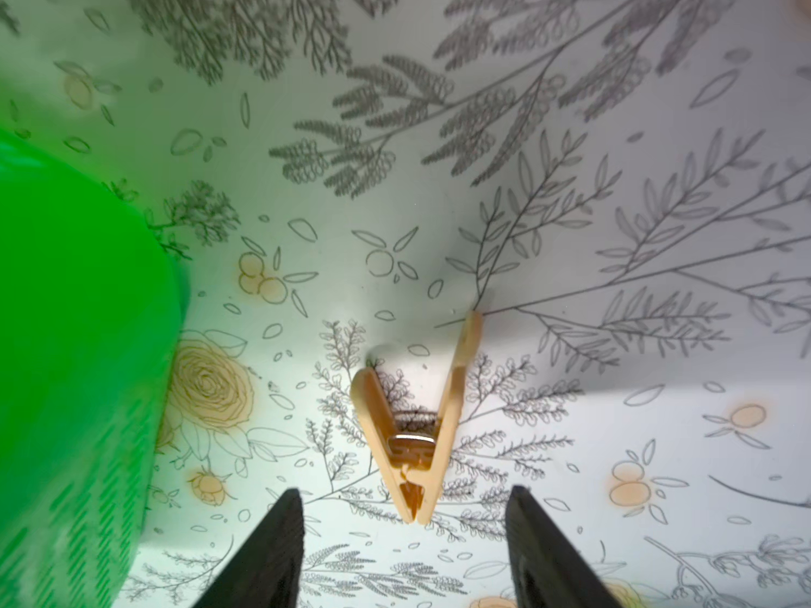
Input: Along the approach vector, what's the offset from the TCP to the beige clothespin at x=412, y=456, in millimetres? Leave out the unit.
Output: 25
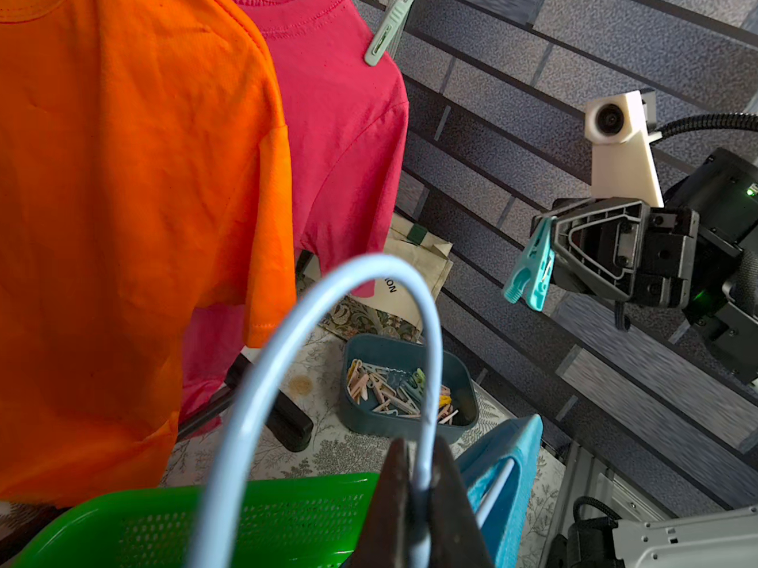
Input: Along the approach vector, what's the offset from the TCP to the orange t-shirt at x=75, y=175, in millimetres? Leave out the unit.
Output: 190
